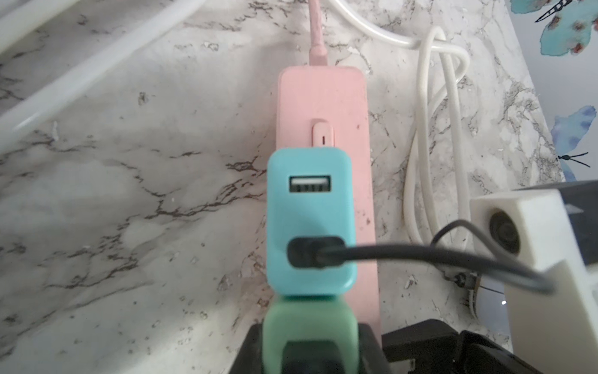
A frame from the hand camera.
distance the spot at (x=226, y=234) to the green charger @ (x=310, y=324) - 75 mm
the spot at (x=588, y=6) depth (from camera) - 368 mm
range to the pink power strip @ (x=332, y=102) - 121 mm
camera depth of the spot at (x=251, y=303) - 140 mm
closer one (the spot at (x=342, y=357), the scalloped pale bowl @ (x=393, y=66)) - not visible
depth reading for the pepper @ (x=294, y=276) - can't see any pepper
